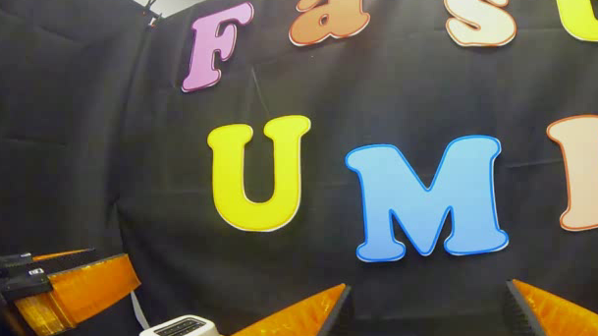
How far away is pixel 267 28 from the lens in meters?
0.874

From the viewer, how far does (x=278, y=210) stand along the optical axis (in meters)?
0.770

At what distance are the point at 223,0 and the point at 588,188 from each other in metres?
1.298

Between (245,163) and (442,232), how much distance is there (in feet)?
1.707

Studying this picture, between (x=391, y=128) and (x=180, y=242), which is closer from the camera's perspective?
(x=391, y=128)

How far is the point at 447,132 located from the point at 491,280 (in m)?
0.401

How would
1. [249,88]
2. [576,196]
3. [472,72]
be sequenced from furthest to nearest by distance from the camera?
1. [249,88]
2. [472,72]
3. [576,196]

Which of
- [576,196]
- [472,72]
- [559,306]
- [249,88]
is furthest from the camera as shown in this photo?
[249,88]

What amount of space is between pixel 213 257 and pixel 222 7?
2.960 feet

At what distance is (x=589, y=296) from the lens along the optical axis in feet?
1.444

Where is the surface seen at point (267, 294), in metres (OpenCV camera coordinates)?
(-0.108, 0.367, 0.775)

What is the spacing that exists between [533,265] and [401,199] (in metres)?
0.354

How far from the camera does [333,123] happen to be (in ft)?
2.429

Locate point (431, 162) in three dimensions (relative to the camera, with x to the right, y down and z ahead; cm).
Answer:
(28.7, -1.3, 64.2)

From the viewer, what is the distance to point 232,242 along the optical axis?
2.698 feet

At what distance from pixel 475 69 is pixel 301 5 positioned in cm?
55.9

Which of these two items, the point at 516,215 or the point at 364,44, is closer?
the point at 516,215

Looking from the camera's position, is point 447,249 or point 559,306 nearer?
point 559,306

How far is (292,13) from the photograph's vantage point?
85.2 cm

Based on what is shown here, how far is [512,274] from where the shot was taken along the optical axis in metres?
0.541

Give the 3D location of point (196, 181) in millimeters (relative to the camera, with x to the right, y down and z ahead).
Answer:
(-301, 43, 878)

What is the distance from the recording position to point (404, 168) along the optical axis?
2.190ft

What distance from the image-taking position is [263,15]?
2.935ft
